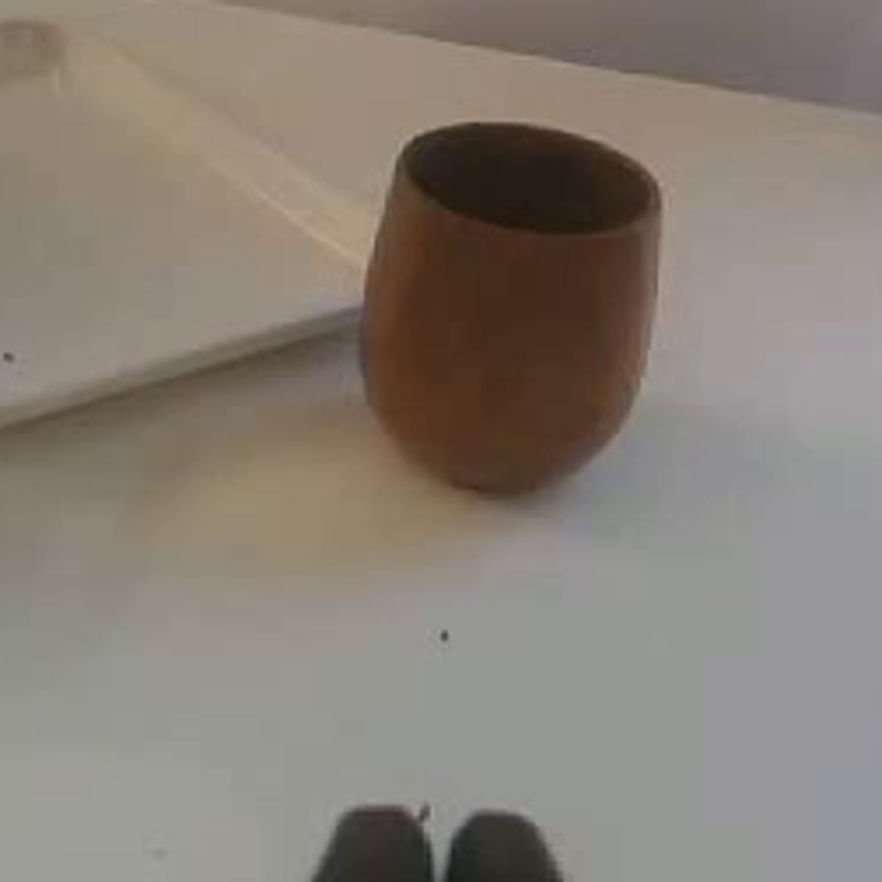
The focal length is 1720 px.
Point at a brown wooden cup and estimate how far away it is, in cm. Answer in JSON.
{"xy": [512, 271], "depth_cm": 39.7}
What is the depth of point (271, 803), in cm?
34.5
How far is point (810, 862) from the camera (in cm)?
35.0
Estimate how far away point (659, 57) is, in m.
0.722
